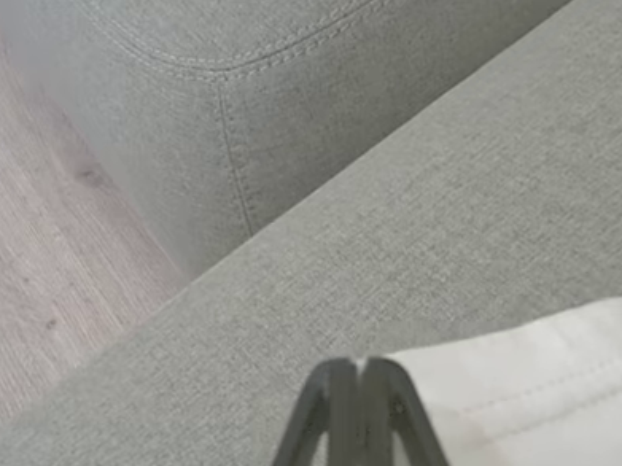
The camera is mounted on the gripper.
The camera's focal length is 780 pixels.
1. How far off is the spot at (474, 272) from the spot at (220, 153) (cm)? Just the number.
20.8
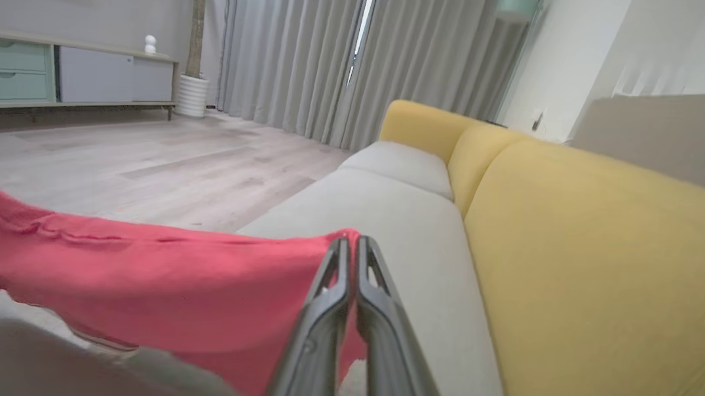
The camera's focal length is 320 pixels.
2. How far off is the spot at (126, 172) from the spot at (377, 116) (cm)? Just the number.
238.7
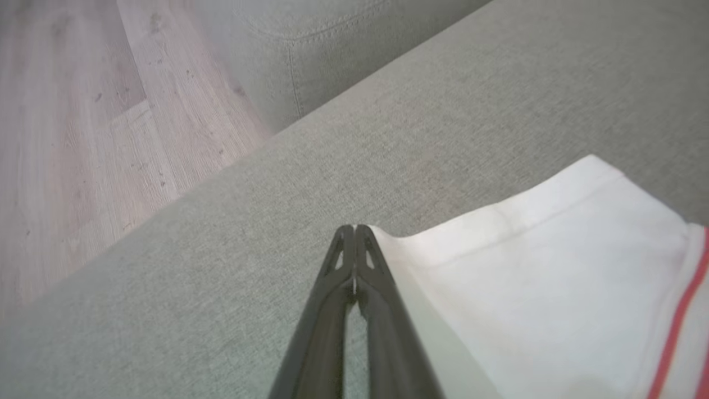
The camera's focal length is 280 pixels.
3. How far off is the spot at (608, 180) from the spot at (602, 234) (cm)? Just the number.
2.9
